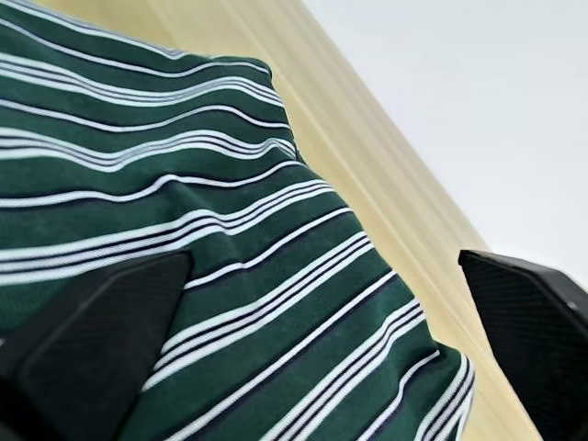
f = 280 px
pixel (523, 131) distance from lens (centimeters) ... 49
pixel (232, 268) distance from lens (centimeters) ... 11
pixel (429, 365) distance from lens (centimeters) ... 14
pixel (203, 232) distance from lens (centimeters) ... 11
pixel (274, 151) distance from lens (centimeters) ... 17
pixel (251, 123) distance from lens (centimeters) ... 17
